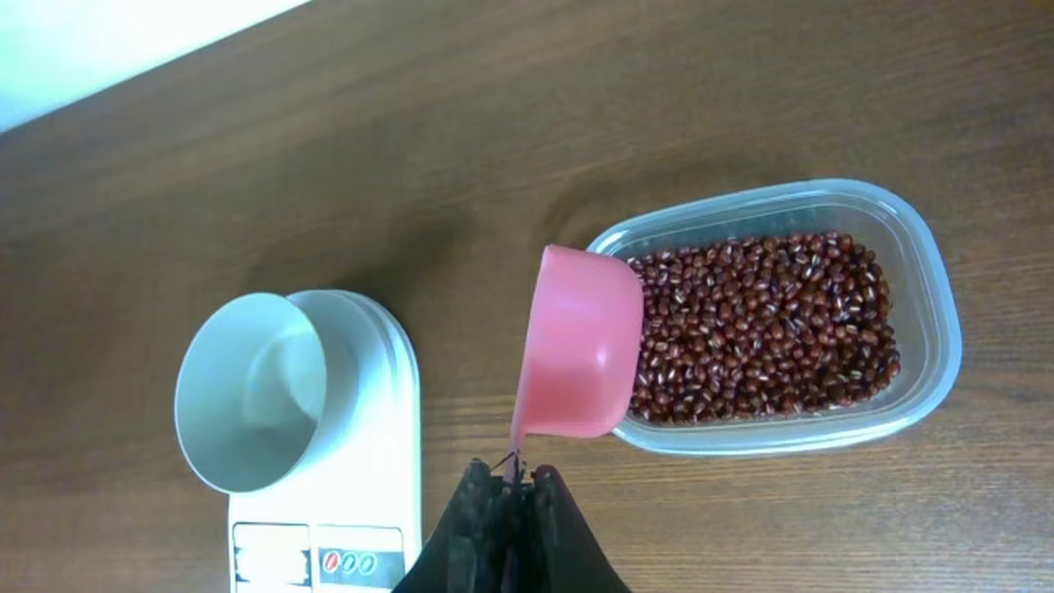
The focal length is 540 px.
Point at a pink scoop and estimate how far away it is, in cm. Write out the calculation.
Location: (587, 307)
Opposite edges: (567, 436), (597, 255)
Span in the image = √((597 - 567)² + (436 - 255)²) = 183 px
Real span ≈ 3.9 cm
Depth = focal length · real span / span in the image = 540 · 3.9 / 183 = 11.5 cm
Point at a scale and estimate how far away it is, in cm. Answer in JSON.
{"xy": [326, 527], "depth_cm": 35.7}
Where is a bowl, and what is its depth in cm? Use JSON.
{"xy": [844, 205], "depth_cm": 24.6}
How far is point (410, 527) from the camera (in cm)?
33.8
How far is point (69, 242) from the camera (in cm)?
56.1
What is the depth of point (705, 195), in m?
0.339
